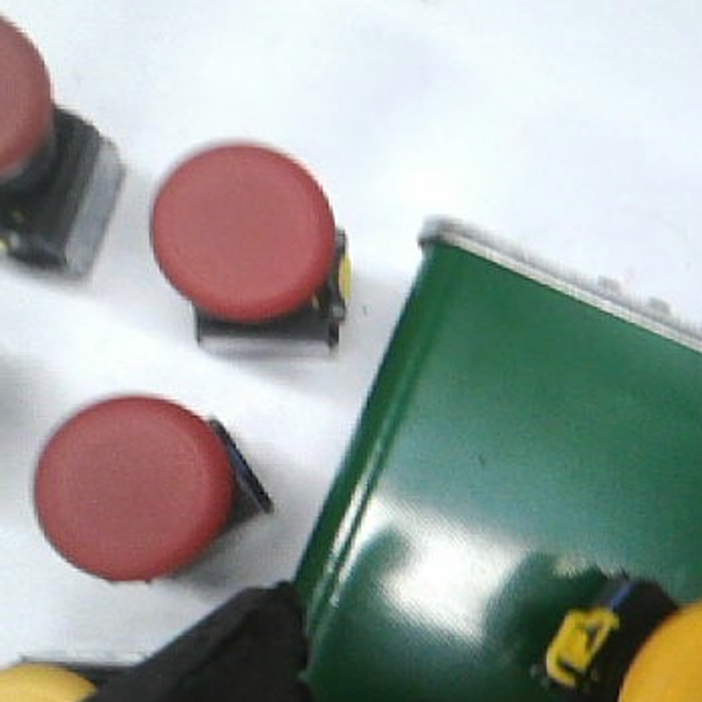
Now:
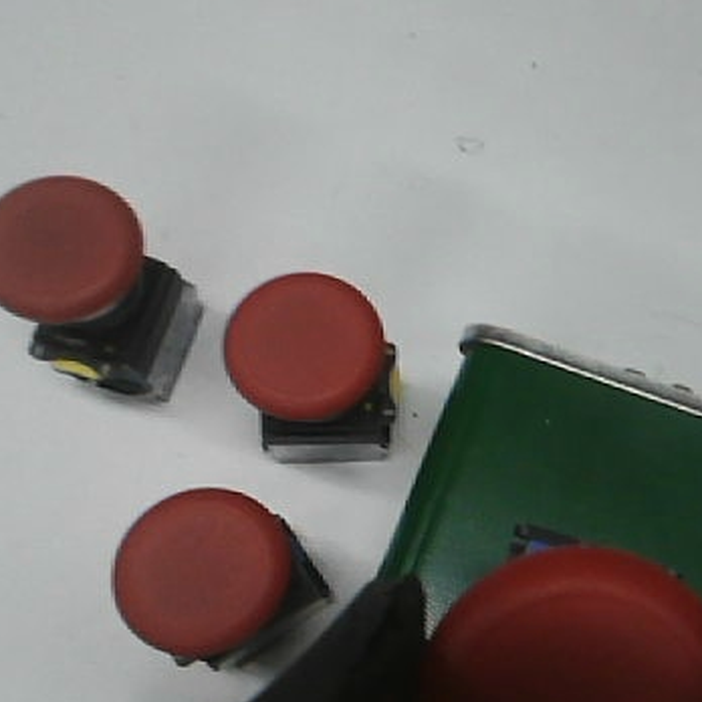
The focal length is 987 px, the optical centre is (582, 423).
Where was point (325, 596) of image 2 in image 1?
[268, 509]
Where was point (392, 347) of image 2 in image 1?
[342, 237]
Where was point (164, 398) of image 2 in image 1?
[83, 274]
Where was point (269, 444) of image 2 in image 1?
[203, 337]
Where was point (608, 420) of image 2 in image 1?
[580, 337]
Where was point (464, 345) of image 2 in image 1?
[424, 241]
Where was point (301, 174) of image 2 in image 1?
[239, 21]
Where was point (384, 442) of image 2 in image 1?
[331, 341]
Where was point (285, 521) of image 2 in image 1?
[222, 425]
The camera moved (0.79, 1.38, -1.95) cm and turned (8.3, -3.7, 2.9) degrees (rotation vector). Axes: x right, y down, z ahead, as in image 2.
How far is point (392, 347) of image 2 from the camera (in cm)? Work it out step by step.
Same point in image 1: (342, 237)
Lens distortion: small
Corrected for the turn = (342, 237) rotated by (-8.3, 3.7, -2.9) degrees = (407, 394)
Disparity in y = 394 − 347 = 47 px
Pixels from centre = 394 − 423 = -29 px
Depth = (focal length × move down − pixels from centre × move ahead) ÷ disparity = (987 × 1.38 − (-29) × (-1.95)) ÷ 47 = (1362.06 − 56.55) ÷ 47 = 1305.51 ÷ 47 = 27.8 cm
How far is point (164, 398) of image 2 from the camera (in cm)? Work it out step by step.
Same point in image 1: (83, 274)
Lens distortion: small
Corrected for the turn = (83, 274) rotated by (-8.3, 3.7, -2.9) degrees = (162, 443)
Disparity in y = 443 − 398 = 45 px
Pixels from centre = 443 − 423 = 20 px
Depth = (focal length × move down − pixels from centre × move ahead) ÷ disparity = (987 × 1.38 − 20 × (-1.95)) ÷ 45 = (1362.06 − (-39)) ÷ 45 = 1401.06 ÷ 45 = 31.1 cm
